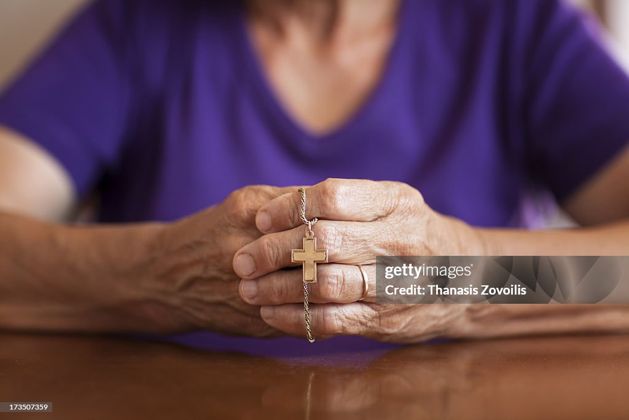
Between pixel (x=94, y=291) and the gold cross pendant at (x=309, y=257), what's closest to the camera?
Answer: gold cross pendant at (x=309, y=257)
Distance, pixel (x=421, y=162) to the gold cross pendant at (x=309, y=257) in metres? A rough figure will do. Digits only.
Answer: 0.24
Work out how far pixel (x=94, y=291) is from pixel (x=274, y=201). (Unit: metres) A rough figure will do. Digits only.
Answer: 0.14
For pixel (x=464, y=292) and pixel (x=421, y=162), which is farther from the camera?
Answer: pixel (x=421, y=162)
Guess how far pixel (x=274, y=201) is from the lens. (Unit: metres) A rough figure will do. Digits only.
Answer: 0.46
